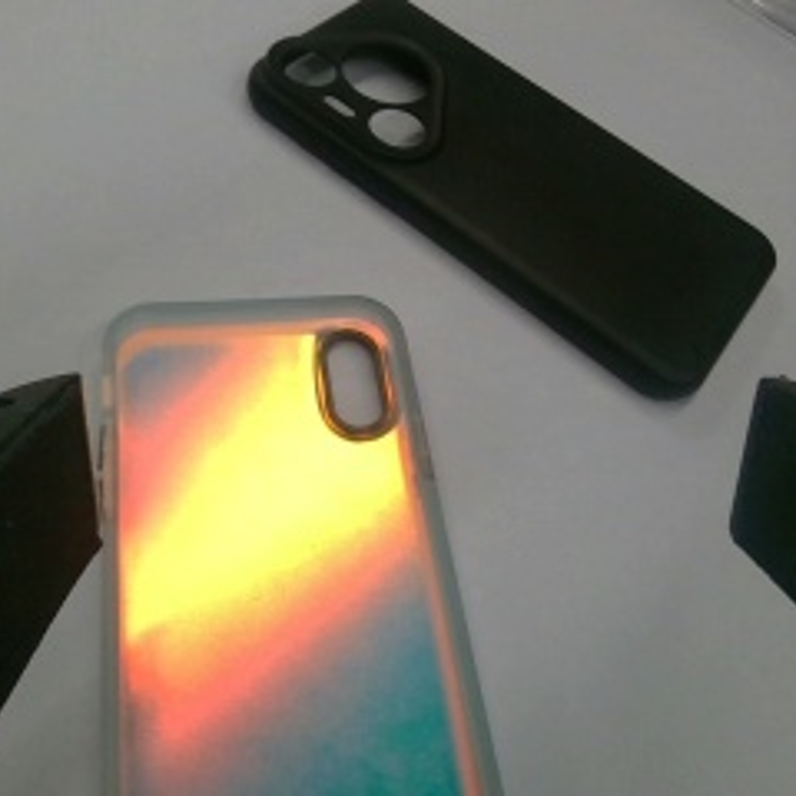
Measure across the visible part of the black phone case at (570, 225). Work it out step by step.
True span ≈ 16.1 cm
Opposite edges: (292, 40), (731, 332)
Span in the image = √((731 - 292)² + (332 - 40)²) = 527 px
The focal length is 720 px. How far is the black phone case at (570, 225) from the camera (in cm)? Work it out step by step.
Depth = focal length · true span / span in the image = 720 · 16.1 / 527 = 22.0 cm
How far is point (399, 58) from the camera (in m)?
0.239
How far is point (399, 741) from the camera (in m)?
0.148
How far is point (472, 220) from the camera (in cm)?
20.8
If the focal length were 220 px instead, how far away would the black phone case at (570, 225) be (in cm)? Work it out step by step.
Depth = focal length · true span / span in the image = 220 · 16.1 / 527 = 6.7 cm
